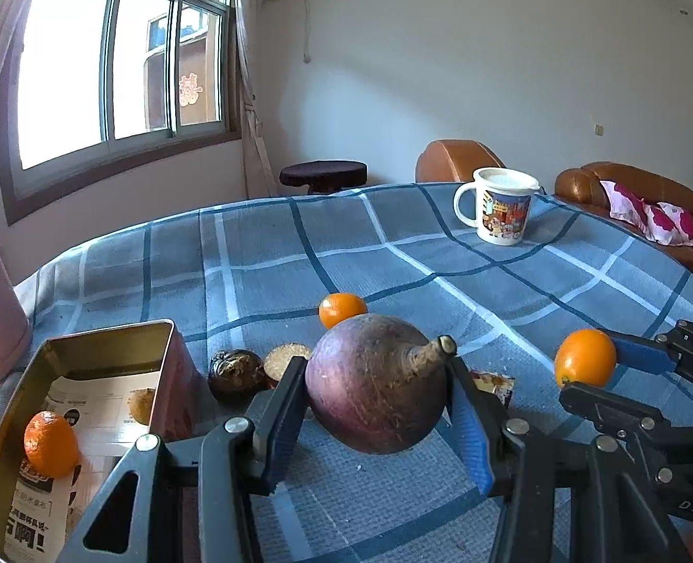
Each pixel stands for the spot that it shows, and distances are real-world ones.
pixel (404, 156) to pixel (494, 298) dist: 234 cm
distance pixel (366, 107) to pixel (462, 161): 131 cm
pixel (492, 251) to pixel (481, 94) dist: 229 cm
